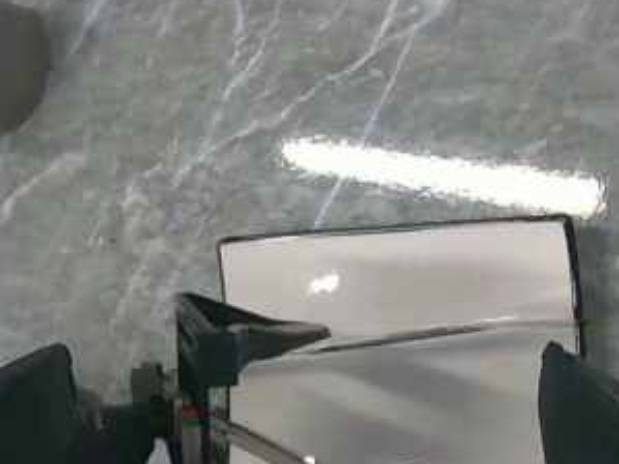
Which is at less depth: the spot at pixel [524, 249] or the spot at pixel [27, 293]? Pretty sure it's the spot at pixel [524, 249].
Guess how far the spot at pixel [270, 162] is from the lens. [millimeters] The camera is 509 millimetres from the spot at pixel [270, 162].
Order the spot at pixel [473, 378] and the spot at pixel [162, 454] by distance to the camera: which is closest? Going with the spot at pixel [162, 454].
Give the depth of the spot at pixel [456, 371] relative to the camera. [millimeters] Estimated at 414 millimetres.
I'm wondering how far the spot at pixel [473, 378] is from the spot at pixel [270, 162]. [millimeters] Straight line: 188 millimetres.
Looking at this photo, what's the depth of the spot at pixel [373, 83]? [millimeters] 473 millimetres from the camera.
